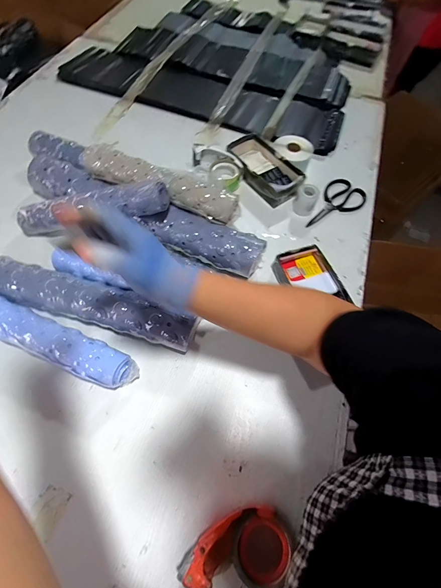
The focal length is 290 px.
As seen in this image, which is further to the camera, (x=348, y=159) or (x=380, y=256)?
(x=380, y=256)

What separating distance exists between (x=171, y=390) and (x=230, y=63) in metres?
1.16

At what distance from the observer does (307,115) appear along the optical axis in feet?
3.10

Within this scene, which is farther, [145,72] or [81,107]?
[145,72]

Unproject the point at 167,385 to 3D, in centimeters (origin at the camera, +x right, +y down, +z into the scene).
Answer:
(-10.2, 17.5, 55.8)

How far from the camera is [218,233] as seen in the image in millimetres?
617

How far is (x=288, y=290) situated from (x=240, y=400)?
275 millimetres

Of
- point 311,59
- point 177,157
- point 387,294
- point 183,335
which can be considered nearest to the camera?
point 183,335

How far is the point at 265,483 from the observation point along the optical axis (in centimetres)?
49.2

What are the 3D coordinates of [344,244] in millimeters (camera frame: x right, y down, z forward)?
(312, -124, 732)

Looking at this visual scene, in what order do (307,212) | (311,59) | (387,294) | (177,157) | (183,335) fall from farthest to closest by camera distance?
(387,294) > (311,59) > (177,157) > (307,212) > (183,335)

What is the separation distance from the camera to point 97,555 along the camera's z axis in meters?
0.44

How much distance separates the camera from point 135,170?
0.63 meters

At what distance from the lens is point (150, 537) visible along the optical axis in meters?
0.45

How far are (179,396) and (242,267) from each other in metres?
0.29

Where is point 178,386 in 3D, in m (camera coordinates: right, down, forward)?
(-0.081, 0.176, 0.557)

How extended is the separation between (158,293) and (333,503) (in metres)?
0.26

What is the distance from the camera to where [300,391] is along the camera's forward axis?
56.3 centimetres

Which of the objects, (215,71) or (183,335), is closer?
(183,335)

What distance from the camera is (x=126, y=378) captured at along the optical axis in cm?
53.5

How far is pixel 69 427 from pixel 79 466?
65mm

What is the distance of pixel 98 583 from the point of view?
41.9 centimetres

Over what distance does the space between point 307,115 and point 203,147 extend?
418 millimetres
